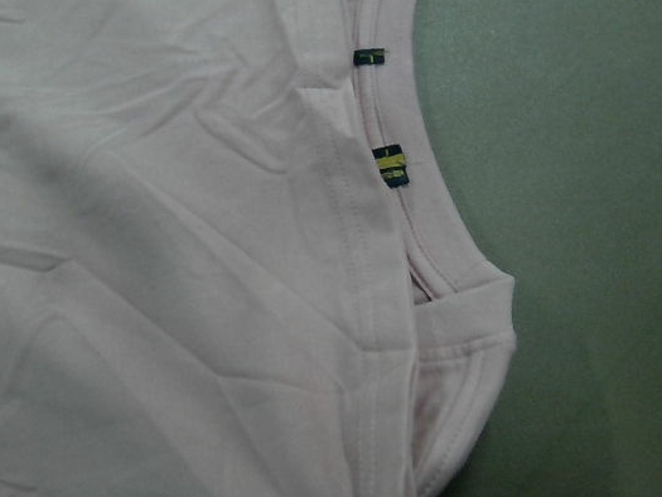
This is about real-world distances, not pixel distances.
- distance between pixel (354, 463) and pixel (317, 251): 74 mm.
- 3D dist pixel (51, 63) to pixel (595, 399): 249 mm.
- estimated depth of pixel (231, 392): 198 mm.
- pixel (291, 189) depth: 221 mm.
- pixel (317, 251)/pixel (51, 63) closer to camera: Pixel (317, 251).
- depth to pixel (595, 399): 195 mm.
